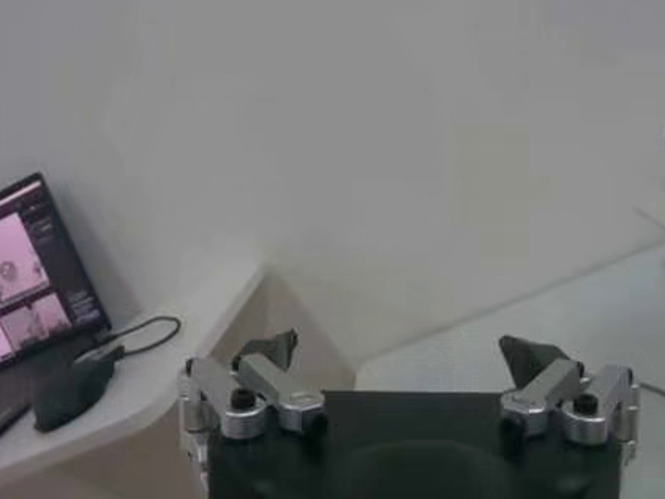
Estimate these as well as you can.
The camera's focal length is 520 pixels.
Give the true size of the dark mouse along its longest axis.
close to 9.1 cm

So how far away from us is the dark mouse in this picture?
I'd estimate 50.0 cm.

